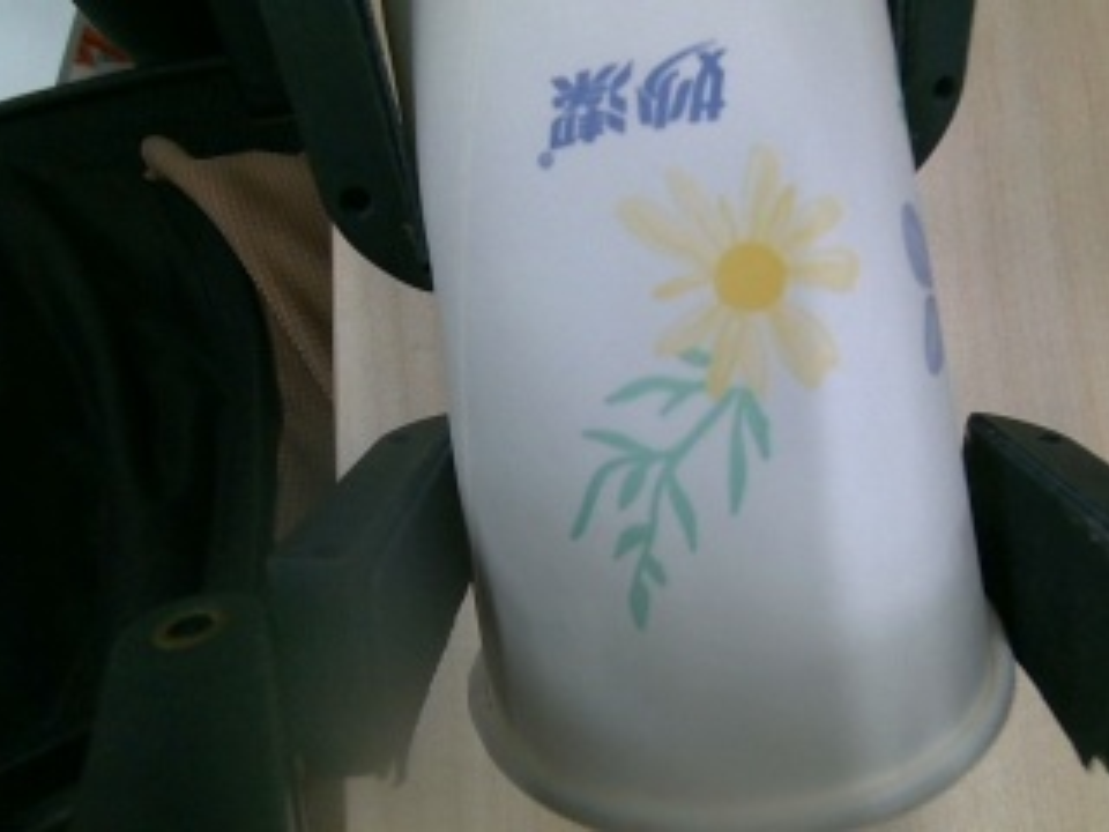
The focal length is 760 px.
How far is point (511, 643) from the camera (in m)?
0.064
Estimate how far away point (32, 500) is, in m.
0.200
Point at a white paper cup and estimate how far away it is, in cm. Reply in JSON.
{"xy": [746, 670], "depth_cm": 5.6}
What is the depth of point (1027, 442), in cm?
7.9
